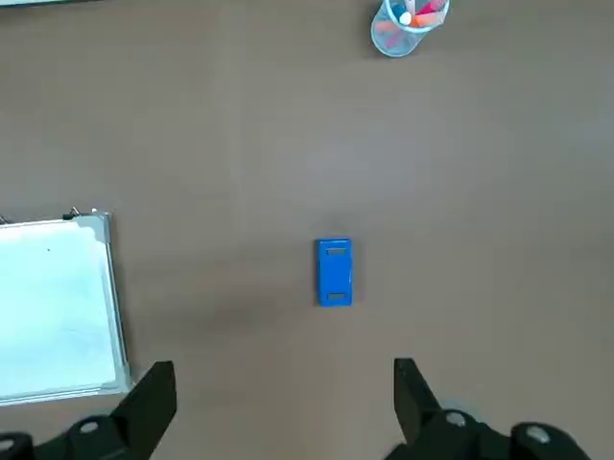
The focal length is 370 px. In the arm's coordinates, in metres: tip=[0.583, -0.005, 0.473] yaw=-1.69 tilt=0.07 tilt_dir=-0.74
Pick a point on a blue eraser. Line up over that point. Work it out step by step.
Blue eraser: pixel (333, 249)
Spot straight below the gripper: (293, 248)
Error right in the image ≈ 0.064 m
Error up in the image ≈ 0.000 m
Image right, in the arm's axes = (cos(yaw), sin(yaw)) = (cos(-1.69), sin(-1.69)) = (-0.119, -0.993)
Image up, in the arm's axes = (-sin(yaw), cos(yaw)) = (0.993, -0.119)
Move = error right × image right + error up × image up = 0.064 × (-0.119, -0.993) + 0.000 × (0.993, -0.119) = (-0.008, -0.064) m
New position = tip + move = (0.583, -0.005) + (-0.008, -0.064) = (0.575, -0.069) m
Length of the move = √((-0.008)² + (-0.064)²) = 0.064 m
Lined up before the move (within 0.02 m)? 0.064 ≥ 0.02, so no
